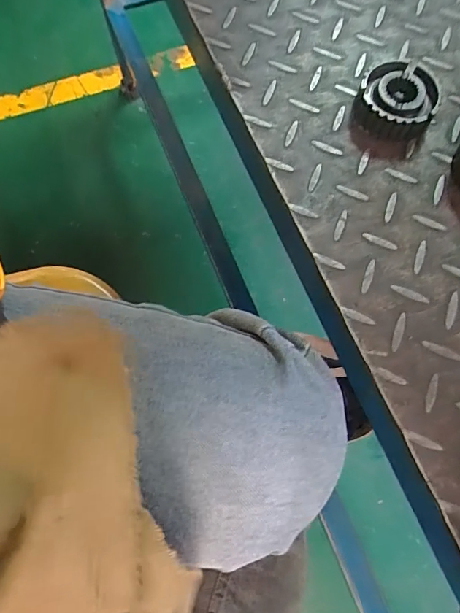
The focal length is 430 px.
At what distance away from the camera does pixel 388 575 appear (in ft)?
2.754

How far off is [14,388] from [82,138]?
1.162 meters

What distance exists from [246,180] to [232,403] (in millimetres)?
911

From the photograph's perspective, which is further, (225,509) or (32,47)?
(32,47)

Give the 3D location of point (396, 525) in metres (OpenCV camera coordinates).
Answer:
(0.327, 0.429, 0.835)

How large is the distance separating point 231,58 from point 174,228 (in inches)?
27.59

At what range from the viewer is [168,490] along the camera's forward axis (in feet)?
0.573

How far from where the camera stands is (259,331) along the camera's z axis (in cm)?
22.9

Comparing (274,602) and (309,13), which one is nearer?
(309,13)

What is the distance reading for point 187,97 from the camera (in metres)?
1.111

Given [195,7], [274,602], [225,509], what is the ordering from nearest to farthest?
[225,509] < [195,7] < [274,602]

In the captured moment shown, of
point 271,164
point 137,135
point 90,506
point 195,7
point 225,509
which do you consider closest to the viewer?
point 90,506

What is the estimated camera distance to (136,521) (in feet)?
0.403

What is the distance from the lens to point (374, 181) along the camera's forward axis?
0.975ft

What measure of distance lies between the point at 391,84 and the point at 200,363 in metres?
0.246

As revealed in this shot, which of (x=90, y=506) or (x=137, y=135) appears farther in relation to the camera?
(x=137, y=135)

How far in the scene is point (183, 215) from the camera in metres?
0.983

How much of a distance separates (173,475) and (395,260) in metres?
0.194

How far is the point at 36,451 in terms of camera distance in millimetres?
136

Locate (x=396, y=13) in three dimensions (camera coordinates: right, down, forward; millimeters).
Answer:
(134, -236, 343)

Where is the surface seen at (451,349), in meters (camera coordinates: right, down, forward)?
(0.135, 0.026, 0.260)

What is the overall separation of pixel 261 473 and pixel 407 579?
34.07 inches

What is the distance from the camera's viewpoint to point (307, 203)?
0.291m
